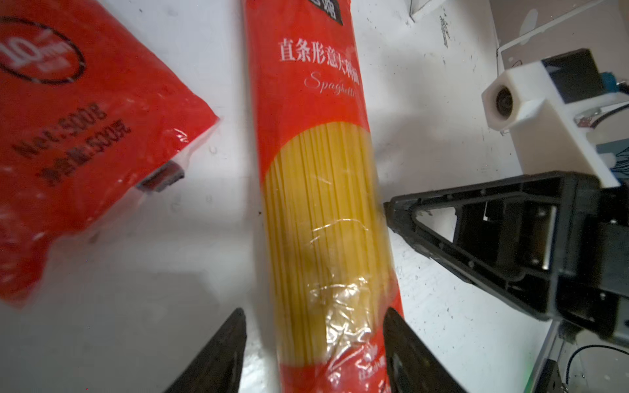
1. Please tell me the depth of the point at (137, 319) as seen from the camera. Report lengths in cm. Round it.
approx. 9cm
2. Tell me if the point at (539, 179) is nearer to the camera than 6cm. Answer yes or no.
no
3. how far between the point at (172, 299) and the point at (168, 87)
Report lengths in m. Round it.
approx. 0.09m
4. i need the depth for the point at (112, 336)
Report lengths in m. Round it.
approx. 0.08m
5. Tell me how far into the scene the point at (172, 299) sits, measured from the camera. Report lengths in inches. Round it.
approx. 4in
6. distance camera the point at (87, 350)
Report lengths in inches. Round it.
approx. 3in
